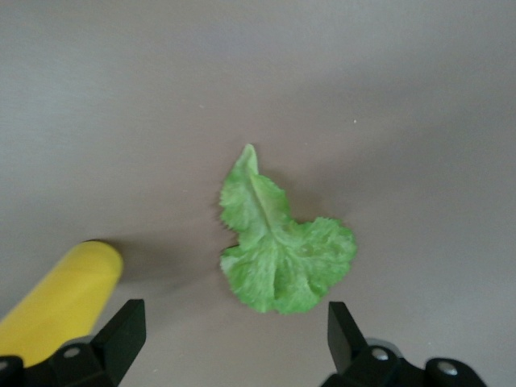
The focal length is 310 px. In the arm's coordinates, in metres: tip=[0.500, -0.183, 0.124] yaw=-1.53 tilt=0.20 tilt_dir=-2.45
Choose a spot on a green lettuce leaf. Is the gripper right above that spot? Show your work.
Green lettuce leaf: pixel (284, 265)
Where the gripper would land: (230, 227)
Error right in the image ≈ 0.049 m
Error up in the image ≈ -0.042 m
Image right, in the arm's axes = (cos(yaw), sin(yaw)) = (cos(-1.53), sin(-1.53)) = (0.041, -0.999)
Image up, in the arm's axes = (-sin(yaw), cos(yaw)) = (0.999, 0.041)
Move = error right * image right + error up * image up = 0.049 * (0.041, -0.999) + (-0.042) * (0.999, 0.041) = (-0.040, -0.051) m
Target = tip + move = (0.500, -0.183) + (-0.040, -0.051) = (0.460, -0.234) m
Distance to move = sqrt((-0.040)^2 + (-0.051)^2) = 0.065 m
Lined up (within 0.02 m)? 0.065 >= 0.02, so no
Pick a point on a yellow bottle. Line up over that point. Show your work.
Yellow bottle: pixel (60, 312)
Where the gripper would land: (230, 227)
Error right in the image ≈ -0.107 m
Error up in the image ≈ -0.016 m
Image right, in the arm's axes = (cos(yaw), sin(yaw)) = (cos(-1.53), sin(-1.53)) = (0.041, -0.999)
Image up, in the arm's axes = (-sin(yaw), cos(yaw)) = (0.999, 0.041)
Move = error right * image right + error up * image up = -0.107 * (0.041, -0.999) + (-0.016) * (0.999, 0.041) = (-0.020, 0.106) m
Target = tip + move = (0.500, -0.183) + (-0.020, 0.106) = (0.480, -0.077) m
Distance to move = sqrt((-0.020)^2 + 0.106^2) = 0.108 m
Lined up before moving (within 0.02 m)? 0.108 >= 0.02, so no
